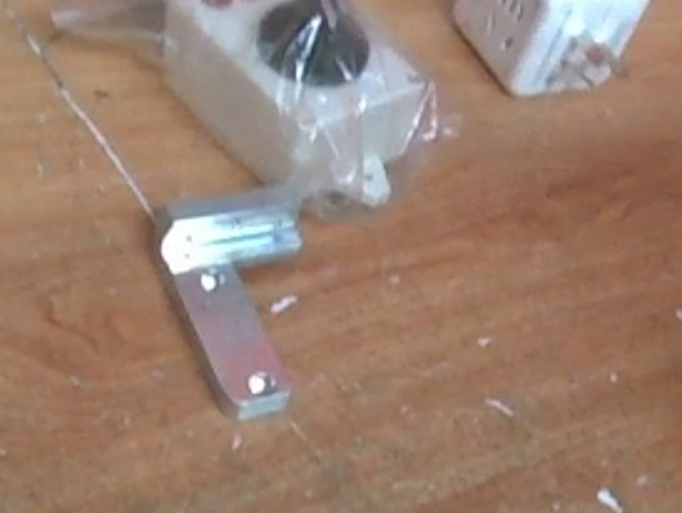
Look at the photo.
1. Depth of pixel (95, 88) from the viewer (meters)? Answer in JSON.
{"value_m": 0.361}
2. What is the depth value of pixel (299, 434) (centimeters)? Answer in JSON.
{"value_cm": 28.4}
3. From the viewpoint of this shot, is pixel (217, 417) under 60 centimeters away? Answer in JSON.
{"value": true}
